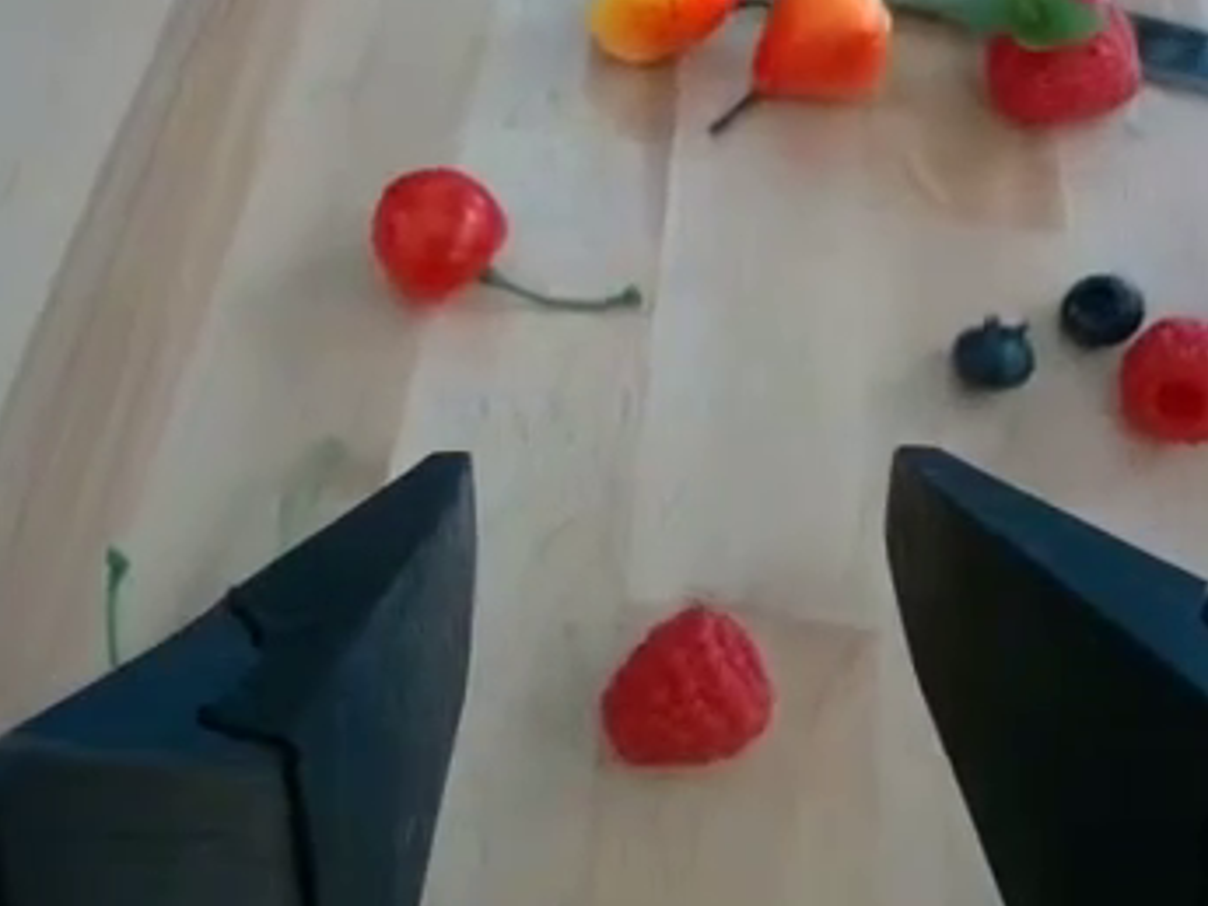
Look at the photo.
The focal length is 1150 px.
How much is the width of the red berry near (x=688, y=704)? Answer in metres. No need to be exact. Answer: ~0.03 metres
Length of the straight line joining the green stem near (x=625, y=295) and the dark berry near (x=1101, y=313)? Answer in metres. No need to be exact. Answer: ~0.10 metres
Which object, the red berry near (x=688, y=704) or the green stem near (x=625, y=295), has more distance to the camera? Answer: The green stem
